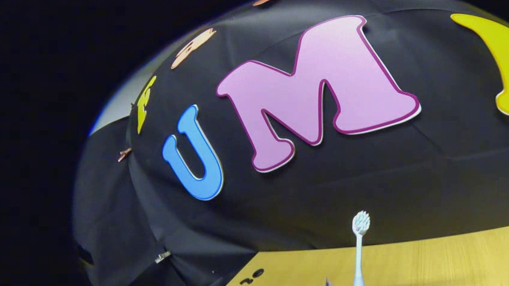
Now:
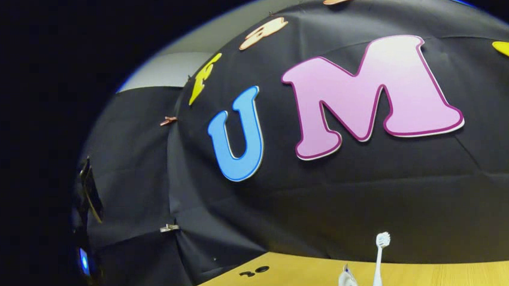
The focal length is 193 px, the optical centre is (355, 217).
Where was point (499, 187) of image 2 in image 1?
[465, 169]
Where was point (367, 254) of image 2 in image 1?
[349, 241]
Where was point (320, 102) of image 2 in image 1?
[262, 110]
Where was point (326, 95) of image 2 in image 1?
[266, 102]
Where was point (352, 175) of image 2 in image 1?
[314, 177]
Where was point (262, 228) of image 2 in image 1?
[245, 234]
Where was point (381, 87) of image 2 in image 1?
[323, 83]
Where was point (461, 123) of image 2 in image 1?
[418, 110]
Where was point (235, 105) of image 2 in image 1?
[180, 128]
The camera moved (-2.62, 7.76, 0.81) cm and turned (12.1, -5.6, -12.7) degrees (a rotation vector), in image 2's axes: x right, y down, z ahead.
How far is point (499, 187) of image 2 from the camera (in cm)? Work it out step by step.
Match in image 1: (465, 169)
Lens distortion: too large to triangulate
Depth by eye ≈ 28.7 cm
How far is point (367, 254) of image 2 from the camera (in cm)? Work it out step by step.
Match in image 1: (349, 241)
Lens distortion: too large to triangulate
Depth by eye ≈ 50.6 cm
